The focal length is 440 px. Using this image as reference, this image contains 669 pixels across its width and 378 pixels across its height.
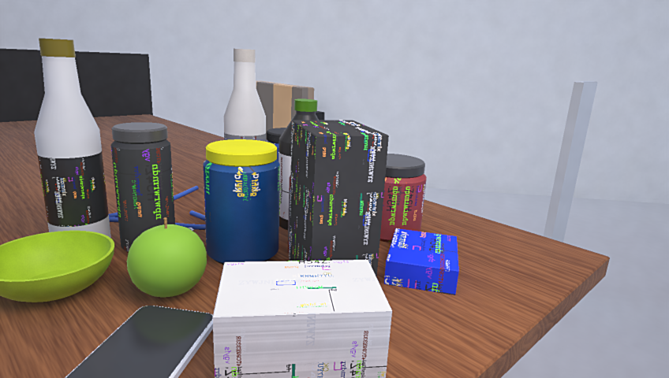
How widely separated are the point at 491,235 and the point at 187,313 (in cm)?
41.9

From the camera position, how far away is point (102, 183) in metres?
0.49

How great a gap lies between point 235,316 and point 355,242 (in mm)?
149

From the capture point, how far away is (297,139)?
424mm

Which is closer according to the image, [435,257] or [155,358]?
[155,358]

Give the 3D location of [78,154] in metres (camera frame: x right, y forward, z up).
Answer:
(-0.264, 0.457, 0.035)

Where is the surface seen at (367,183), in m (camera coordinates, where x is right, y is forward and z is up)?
(0.029, 0.391, 0.005)

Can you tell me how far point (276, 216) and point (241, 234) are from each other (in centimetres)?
4.6

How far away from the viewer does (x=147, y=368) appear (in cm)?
31.5

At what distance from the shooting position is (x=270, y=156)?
470 mm

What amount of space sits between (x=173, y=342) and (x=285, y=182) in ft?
0.90

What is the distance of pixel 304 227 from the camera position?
41.5cm

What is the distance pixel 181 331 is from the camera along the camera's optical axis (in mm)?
359

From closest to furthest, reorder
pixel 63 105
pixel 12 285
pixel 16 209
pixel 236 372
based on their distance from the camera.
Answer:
pixel 236 372 → pixel 12 285 → pixel 63 105 → pixel 16 209

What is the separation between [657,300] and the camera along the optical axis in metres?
2.11

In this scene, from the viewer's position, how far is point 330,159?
1.223 feet
